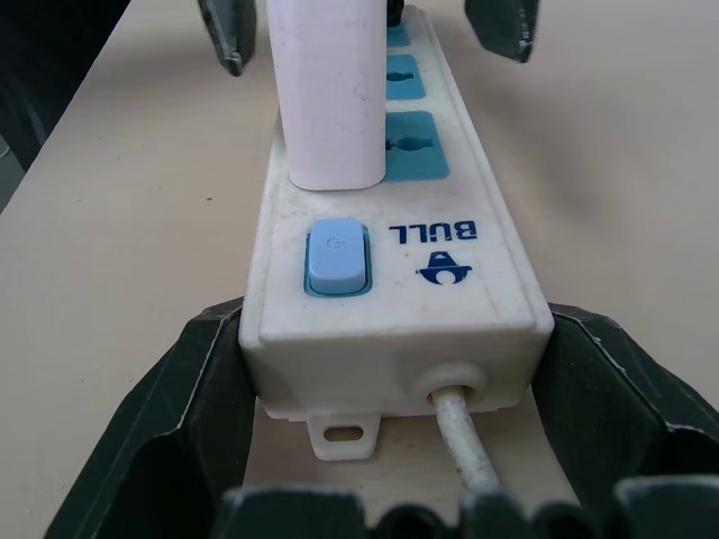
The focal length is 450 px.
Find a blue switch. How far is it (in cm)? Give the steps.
Location: (335, 244)
Opposite edges: (307, 257), (365, 257)
Apparent size = 365 - 307 = 58 px
Actual size: about 1.1 cm
Depth = focal length * actual size / apparent size = 450 * 1.1 / 58 = 8.5 cm
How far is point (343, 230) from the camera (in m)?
0.088
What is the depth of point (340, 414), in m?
0.089
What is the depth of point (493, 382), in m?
0.084
